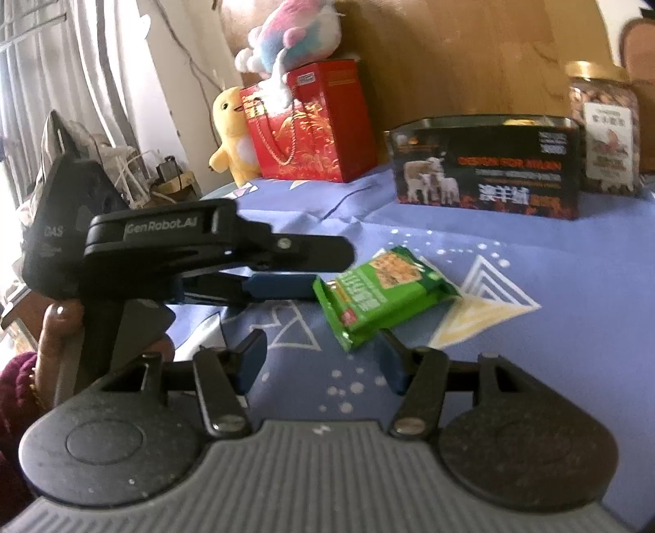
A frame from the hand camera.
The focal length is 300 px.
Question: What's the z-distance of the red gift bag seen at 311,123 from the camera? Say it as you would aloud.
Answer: forty-four centimetres

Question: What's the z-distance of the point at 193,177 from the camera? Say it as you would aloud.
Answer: seventy-six centimetres

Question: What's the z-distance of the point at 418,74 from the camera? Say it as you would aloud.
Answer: forty centimetres

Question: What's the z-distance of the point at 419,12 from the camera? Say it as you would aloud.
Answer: thirty-three centimetres

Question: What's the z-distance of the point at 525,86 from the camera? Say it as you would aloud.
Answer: thirty centimetres

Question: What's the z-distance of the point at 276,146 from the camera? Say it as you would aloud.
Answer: fifty-two centimetres

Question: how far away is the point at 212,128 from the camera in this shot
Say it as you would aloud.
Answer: seventy-six centimetres

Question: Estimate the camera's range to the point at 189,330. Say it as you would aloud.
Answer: twenty-four centimetres

